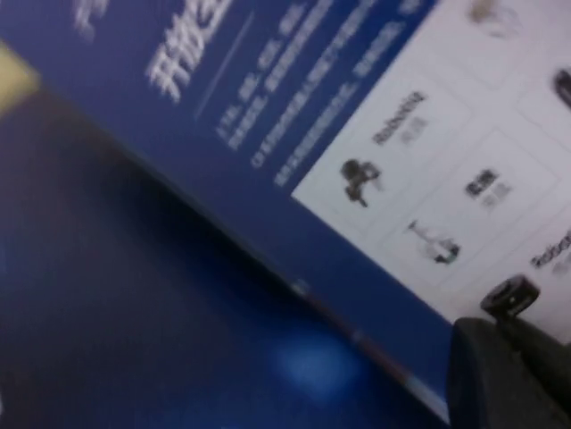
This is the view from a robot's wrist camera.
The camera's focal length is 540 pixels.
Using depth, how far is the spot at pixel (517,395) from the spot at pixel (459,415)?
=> About 2.7 cm.
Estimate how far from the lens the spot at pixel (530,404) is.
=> About 7.8 cm.
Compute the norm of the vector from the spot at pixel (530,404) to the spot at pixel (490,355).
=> About 1.5 cm.
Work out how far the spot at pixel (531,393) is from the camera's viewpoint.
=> About 8.1 cm.
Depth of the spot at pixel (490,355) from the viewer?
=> About 9.2 cm.
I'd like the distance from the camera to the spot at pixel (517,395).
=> About 8.0 cm.
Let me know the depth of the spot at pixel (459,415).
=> About 10.4 cm.
